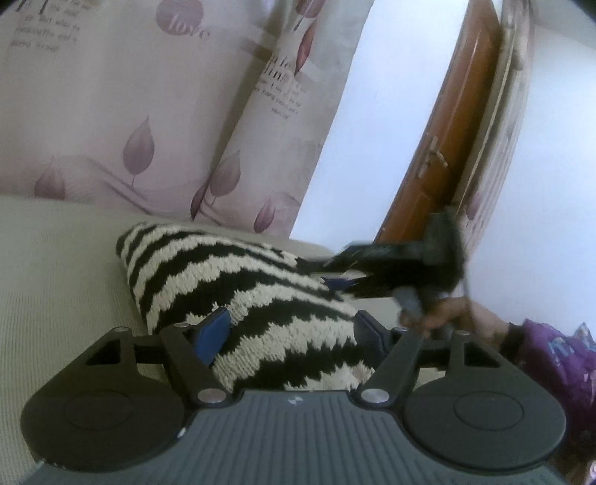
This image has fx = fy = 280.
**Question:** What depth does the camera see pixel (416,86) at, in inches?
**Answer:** About 28.6 inches

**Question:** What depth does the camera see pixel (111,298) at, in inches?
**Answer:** About 7.6 inches

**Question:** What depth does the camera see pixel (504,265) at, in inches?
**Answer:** About 50.3 inches

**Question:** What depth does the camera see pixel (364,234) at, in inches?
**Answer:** About 35.5 inches

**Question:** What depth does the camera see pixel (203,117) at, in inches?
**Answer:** About 16.3 inches

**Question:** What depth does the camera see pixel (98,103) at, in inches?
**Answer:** About 11.3 inches

